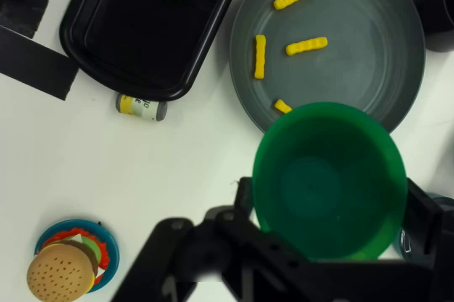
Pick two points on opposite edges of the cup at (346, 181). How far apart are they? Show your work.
Real size ≈ 7.5 cm
Endpoints: (252, 181), (407, 181)
Size in the image = 407 - 252 = 155 px
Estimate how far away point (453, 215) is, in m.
0.119
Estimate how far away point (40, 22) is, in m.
0.357
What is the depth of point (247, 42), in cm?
39.2
